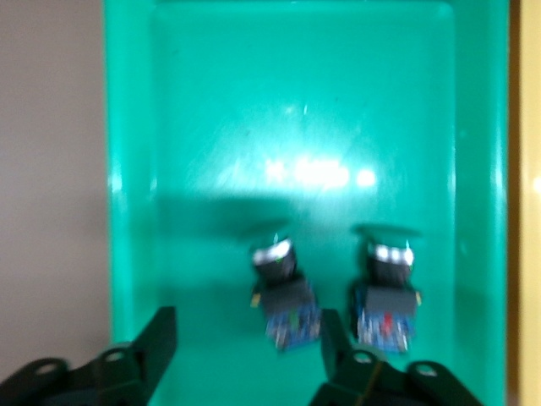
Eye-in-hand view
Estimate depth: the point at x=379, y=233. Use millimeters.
Looks like 231 millimeters.

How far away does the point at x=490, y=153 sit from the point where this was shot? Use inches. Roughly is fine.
Its depth is about 8 inches.

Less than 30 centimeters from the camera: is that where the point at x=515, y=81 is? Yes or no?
yes

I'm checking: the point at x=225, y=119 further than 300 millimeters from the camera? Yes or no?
no

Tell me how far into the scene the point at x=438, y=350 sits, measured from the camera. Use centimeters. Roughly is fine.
About 24 centimeters from the camera.

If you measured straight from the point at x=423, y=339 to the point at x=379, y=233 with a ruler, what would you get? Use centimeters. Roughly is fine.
My estimate is 8 centimeters.

